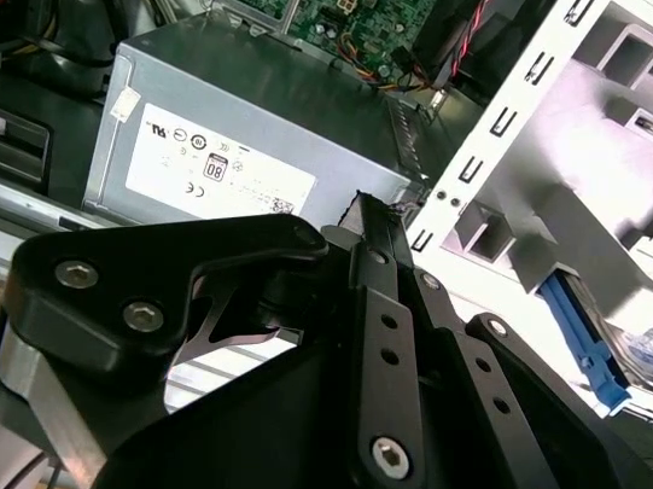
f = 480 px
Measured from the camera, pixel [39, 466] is 15.8 in away.
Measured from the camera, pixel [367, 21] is 12.0 in away.
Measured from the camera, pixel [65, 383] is 2.7 in away.
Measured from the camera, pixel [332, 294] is 4.4 in away.
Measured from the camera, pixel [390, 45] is 12.3 in away.
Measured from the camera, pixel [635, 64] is 11.5 in away.
